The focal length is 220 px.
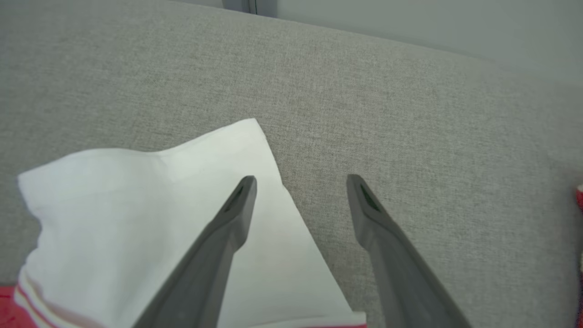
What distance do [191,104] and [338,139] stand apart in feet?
0.333

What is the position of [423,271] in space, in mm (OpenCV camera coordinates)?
(38, 31, 63)

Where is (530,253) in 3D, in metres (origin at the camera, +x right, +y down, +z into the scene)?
(0.168, 0.063, 0.148)

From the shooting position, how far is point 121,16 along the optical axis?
0.178 meters

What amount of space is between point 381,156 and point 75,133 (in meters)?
0.197

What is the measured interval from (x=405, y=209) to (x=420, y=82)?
10.5 cm

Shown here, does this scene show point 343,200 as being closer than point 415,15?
Yes

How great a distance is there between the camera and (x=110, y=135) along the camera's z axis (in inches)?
5.46

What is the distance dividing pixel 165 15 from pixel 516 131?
0.302 meters

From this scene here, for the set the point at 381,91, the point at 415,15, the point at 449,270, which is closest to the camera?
the point at 449,270

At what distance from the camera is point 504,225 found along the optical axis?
15.0cm

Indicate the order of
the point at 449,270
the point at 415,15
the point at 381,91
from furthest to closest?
the point at 415,15, the point at 381,91, the point at 449,270

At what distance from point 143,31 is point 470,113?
266 millimetres

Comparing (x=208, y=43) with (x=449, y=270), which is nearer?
(x=449, y=270)

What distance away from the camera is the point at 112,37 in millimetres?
168

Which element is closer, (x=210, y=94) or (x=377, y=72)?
(x=210, y=94)

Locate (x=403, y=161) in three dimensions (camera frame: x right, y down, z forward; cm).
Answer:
(7.7, -0.1, 15.2)

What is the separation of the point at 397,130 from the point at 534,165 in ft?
0.388

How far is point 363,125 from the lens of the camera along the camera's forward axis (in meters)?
0.157

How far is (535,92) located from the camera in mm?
190

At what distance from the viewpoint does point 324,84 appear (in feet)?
0.545

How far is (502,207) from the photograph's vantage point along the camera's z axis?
0.153m

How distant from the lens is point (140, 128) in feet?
0.467
